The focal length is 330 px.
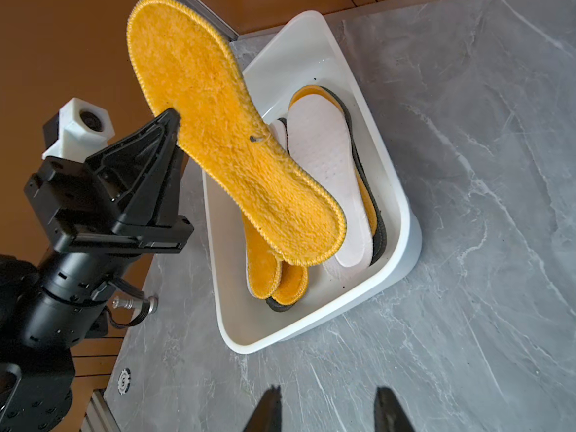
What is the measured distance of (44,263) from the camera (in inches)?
10.81

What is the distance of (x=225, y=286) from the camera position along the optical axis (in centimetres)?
40.8

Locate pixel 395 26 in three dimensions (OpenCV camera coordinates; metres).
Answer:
(0.140, -0.226, 0.411)

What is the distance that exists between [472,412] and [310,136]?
1.018 ft

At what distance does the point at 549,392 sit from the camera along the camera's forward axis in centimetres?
22.2

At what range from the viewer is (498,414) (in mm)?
240

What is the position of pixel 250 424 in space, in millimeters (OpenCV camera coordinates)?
(-8, 46, 81)

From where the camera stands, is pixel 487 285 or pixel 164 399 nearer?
pixel 487 285

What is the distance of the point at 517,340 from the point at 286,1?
0.560m

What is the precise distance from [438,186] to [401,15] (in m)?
0.228

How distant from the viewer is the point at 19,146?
1.870 ft

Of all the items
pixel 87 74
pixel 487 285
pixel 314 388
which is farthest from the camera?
pixel 87 74

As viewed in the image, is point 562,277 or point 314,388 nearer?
point 562,277

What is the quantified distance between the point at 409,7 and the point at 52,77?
0.555 meters

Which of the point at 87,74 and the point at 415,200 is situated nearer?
the point at 415,200

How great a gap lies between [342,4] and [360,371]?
483mm

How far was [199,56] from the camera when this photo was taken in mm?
245

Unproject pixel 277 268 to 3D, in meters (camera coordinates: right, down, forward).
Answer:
(-0.009, 0.054, 0.373)

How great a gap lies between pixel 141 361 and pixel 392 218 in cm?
52.1

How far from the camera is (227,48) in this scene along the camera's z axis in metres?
0.235

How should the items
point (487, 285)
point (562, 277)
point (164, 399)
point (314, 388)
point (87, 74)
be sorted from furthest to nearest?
point (87, 74)
point (164, 399)
point (314, 388)
point (487, 285)
point (562, 277)

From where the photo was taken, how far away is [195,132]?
260mm

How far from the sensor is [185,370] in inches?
20.87
